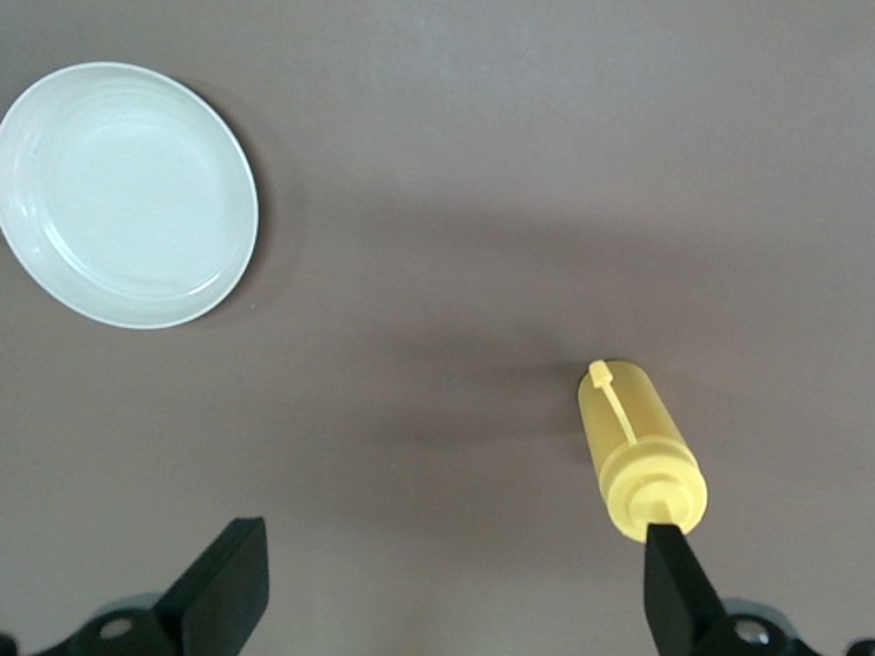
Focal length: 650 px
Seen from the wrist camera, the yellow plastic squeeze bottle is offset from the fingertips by 0.098m right.
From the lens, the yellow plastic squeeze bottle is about 0.386m away.
